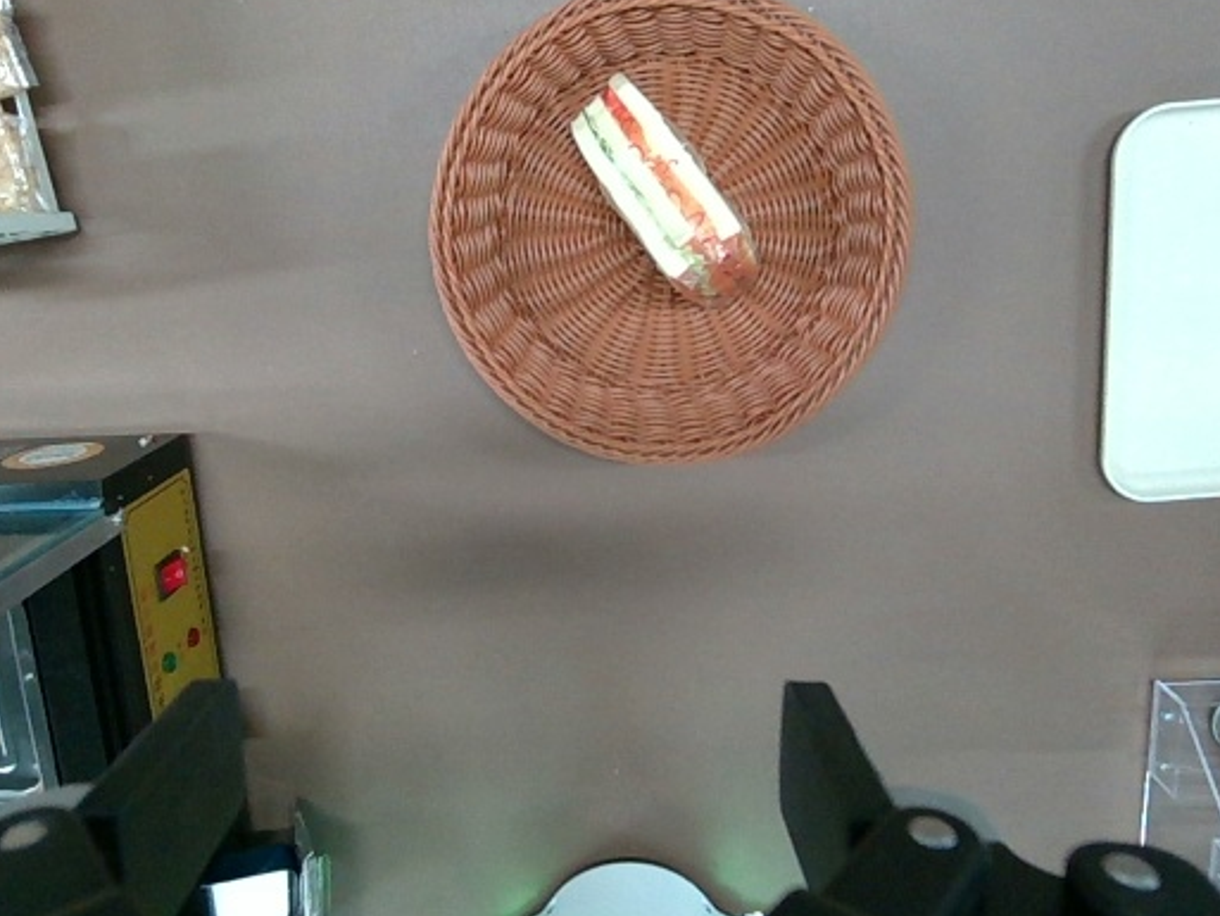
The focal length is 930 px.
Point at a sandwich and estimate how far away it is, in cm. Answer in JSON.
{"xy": [657, 184], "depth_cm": 51.5}
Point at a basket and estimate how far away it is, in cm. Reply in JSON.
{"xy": [512, 327], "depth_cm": 61.4}
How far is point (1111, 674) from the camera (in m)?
0.676
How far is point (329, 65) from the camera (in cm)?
60.3
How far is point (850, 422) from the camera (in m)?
0.642
